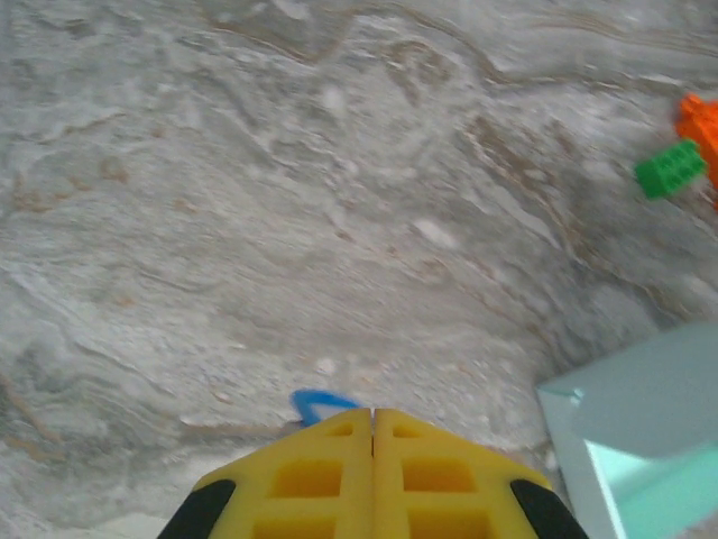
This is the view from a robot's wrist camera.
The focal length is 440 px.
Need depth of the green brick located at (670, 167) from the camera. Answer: 343 mm
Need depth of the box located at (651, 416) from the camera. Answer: 226 mm
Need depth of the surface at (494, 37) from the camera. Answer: 334 mm
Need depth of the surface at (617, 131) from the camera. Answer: 357 mm
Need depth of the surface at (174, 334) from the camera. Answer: 248 mm
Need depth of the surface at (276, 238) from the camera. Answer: 270 mm
